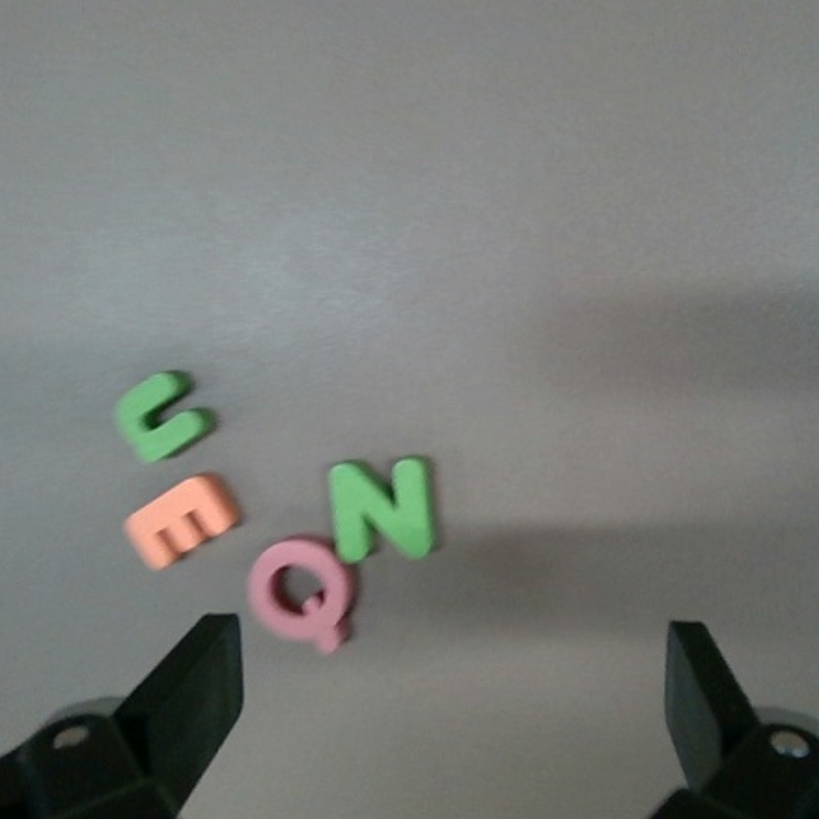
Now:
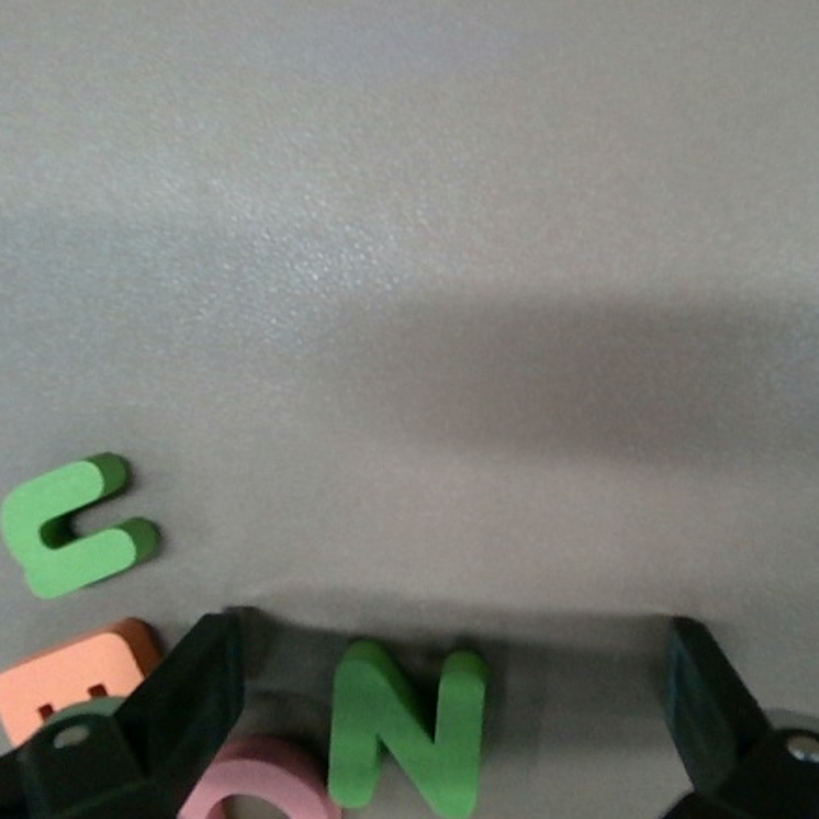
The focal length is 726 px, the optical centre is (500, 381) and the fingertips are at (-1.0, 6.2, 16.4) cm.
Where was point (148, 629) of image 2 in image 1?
[217, 476]
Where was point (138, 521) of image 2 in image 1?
[199, 409]
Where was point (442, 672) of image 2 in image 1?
[394, 469]
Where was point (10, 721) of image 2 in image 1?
[138, 541]
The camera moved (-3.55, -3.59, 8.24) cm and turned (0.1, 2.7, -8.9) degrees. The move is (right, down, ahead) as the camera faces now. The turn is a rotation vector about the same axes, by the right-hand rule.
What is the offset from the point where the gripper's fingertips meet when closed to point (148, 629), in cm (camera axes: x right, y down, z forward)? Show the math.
Same point in image 1: (217, 476)
Lens distortion: small
With the camera's turn undone = (217, 476) rotated by (-0.1, -2.7, 8.9) degrees = (165, 431)
Shift in y = 431 − 629 = -198 px
Pixels from centre = 431 − 381 = 50 px
Depth = (focal length × move down − pixels from centre × move ahead) / shift = (726 × (-3.59) − 50 × 8.24) / (-198) = (-2606.34 − 412) / (-198) = -3018.34 / (-198) = 15.2 cm
Right of the camera = (x − centre x) × depth / focal length = (148 − 500) × 15.2 / 726 = -7.4 cm
Down from the camera = (y − centre y) × depth / focal length = (629 − 381) × 15.2 / 726 = 5.2 cm
Offset = (right, down, depth) − fingertips = (-7.4, 5.2, 15.2) − (-1.0, 6.2, 16.4) = (-6.4, -1.0, -1.2) cm
If I closed now, would that point be between the fingertips? no
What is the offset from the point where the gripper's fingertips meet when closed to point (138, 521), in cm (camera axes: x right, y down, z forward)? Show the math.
Same point in image 1: (199, 409)
Lens distortion: small
With the camera's turn undone = (199, 409) rotated by (-0.1, -2.7, 8.9) degrees = (157, 360)
Shift in y = 360 − 521 = -161 px
Pixels from centre = 360 − 381 = -21 px
Depth = (focal length × move down − pixels from centre × move ahead) / shift = (726 × (-3.59) − (-21) × 8.24) / (-161) = (-2606.34 − (-173.04)) / (-161) = -2433.3 / (-161) = 15.1 cm
Right of the camera = (x − centre x) × depth / focal length = (138 − 500) × 15.1 / 726 = -7.5 cm
Down from the camera = (y − centre y) × depth / focal length = (521 − 381) × 15.1 / 726 = 2.9 cm
Offset = (right, down, depth) − fingertips = (-7.5, 2.9, 15.1) − (-1.0, 6.2, 16.4) = (-6.5, -3.3, -1.3) cm
If I closed now, would that point be between the fingertips? no
